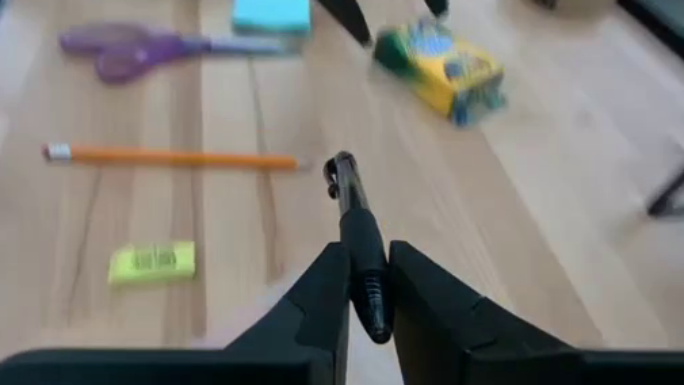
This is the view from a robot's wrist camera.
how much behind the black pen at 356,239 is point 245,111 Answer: around 24.0 centimeters
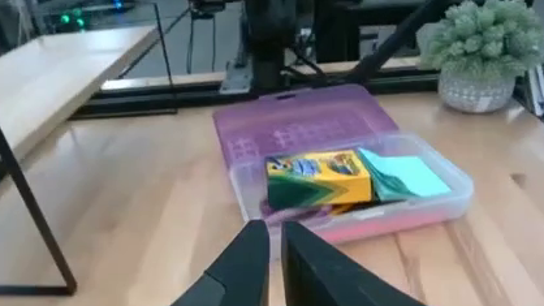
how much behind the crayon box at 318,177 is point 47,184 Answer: around 11.7 centimeters
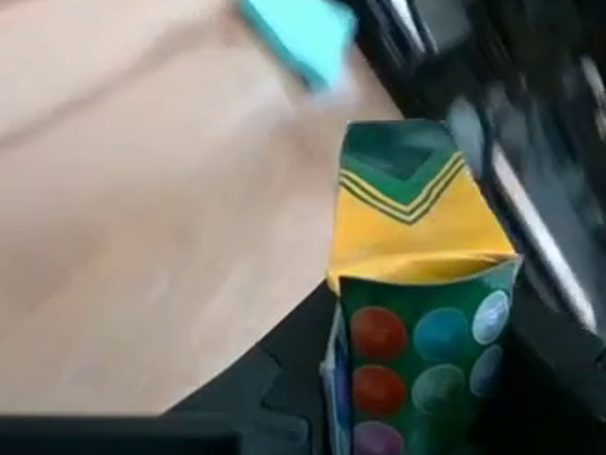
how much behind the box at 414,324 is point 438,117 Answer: around 40.7 centimeters
